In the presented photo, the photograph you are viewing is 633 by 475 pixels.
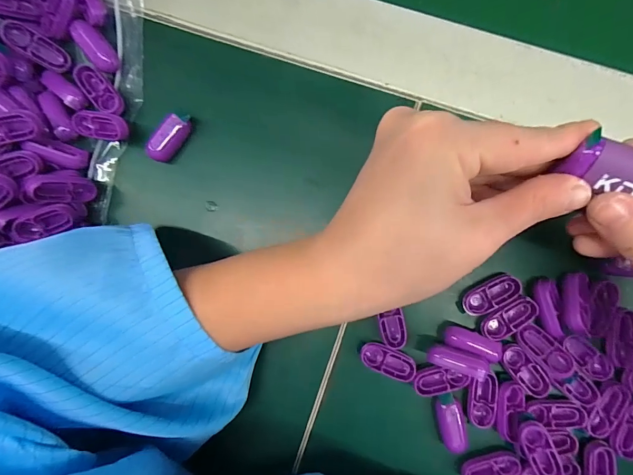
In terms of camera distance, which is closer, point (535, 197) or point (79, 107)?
point (535, 197)

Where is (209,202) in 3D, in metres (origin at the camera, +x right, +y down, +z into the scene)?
(-0.068, -0.022, 0.243)

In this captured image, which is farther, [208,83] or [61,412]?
[208,83]

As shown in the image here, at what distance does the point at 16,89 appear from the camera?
0.241 metres

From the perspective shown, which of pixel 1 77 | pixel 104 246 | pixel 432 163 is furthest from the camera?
pixel 1 77

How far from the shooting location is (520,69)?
0.718 feet

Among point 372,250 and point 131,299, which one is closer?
point 372,250

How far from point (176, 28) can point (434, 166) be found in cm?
19.6

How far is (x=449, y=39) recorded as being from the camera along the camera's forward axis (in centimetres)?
22.5

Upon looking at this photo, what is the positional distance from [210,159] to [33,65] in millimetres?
120

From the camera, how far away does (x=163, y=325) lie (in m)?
0.162

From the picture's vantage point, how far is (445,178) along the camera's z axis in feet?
0.432

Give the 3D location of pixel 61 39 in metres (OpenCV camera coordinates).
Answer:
(-0.158, -0.123, 0.249)

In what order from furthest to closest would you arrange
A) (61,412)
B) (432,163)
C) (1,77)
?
(1,77), (61,412), (432,163)

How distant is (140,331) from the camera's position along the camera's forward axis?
0.163m

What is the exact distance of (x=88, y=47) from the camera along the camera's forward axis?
0.793 feet

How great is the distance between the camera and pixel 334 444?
23.0 cm

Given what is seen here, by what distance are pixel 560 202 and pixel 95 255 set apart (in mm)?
207

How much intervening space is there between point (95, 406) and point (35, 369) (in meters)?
0.029

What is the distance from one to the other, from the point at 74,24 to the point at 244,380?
0.778 feet

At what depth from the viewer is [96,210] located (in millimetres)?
249

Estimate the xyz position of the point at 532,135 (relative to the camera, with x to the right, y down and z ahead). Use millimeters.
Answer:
(82, -38, 136)

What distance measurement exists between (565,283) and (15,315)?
27.7 centimetres
